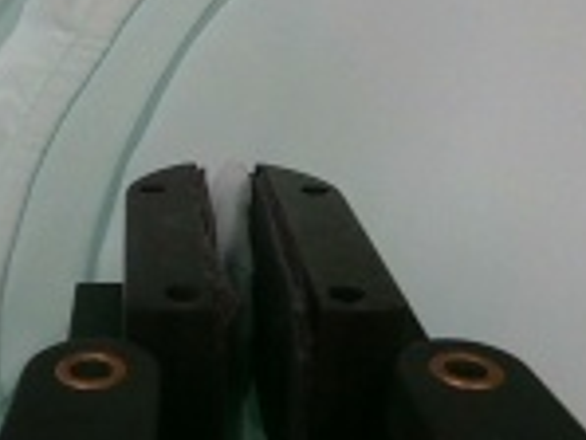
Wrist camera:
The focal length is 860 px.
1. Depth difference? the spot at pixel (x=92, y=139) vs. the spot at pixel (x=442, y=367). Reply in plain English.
2.1 inches more distance.
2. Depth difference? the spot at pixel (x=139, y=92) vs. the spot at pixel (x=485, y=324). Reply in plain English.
0.9 inches more distance.
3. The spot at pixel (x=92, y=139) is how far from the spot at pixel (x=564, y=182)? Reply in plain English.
roughly 2.8 inches
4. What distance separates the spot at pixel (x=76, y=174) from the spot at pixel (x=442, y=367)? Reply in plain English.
Roughly 2.8 inches in a straight line.
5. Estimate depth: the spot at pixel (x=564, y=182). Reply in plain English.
That's 5.2 inches.
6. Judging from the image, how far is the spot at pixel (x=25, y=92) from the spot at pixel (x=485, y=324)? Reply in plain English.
The distance is about 3.2 inches.
